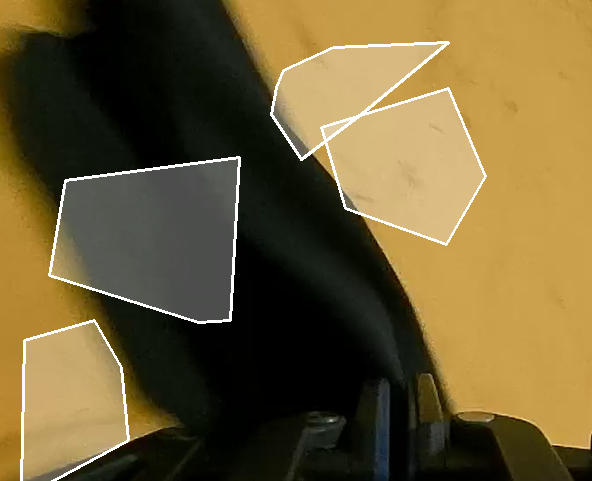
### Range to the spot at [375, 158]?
338 mm.

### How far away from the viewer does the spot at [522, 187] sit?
520 mm.

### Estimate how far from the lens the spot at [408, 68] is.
400 mm.

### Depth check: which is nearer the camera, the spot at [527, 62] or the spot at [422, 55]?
The spot at [422, 55].

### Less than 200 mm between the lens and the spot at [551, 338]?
No.

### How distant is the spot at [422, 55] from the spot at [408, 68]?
31 mm.

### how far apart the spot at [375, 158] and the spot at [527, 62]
401 mm.

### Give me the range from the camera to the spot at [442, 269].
363 mm.

